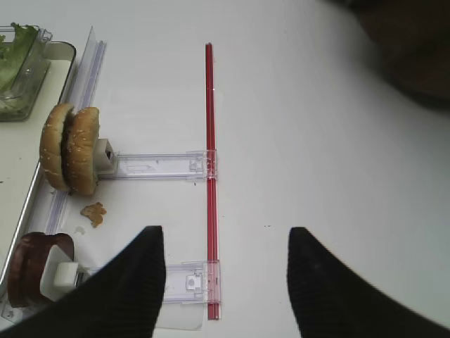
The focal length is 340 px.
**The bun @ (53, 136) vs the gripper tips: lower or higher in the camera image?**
higher

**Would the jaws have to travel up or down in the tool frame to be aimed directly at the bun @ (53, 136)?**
down

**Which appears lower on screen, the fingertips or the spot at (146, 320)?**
the spot at (146, 320)

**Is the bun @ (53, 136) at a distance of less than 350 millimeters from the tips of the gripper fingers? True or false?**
true

